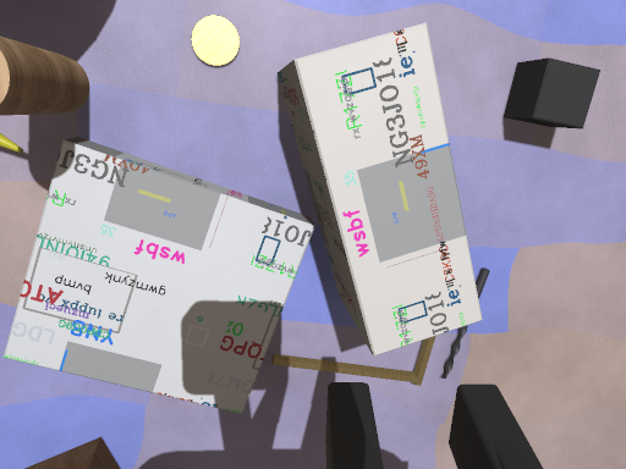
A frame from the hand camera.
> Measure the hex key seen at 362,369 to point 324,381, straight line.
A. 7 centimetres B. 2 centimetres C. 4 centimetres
B.
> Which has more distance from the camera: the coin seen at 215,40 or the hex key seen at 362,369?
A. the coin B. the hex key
B.
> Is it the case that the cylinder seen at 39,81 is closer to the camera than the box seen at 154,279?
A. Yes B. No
A.
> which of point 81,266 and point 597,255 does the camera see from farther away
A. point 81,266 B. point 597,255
B.
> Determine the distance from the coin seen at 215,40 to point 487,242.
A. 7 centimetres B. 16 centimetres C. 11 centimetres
B.
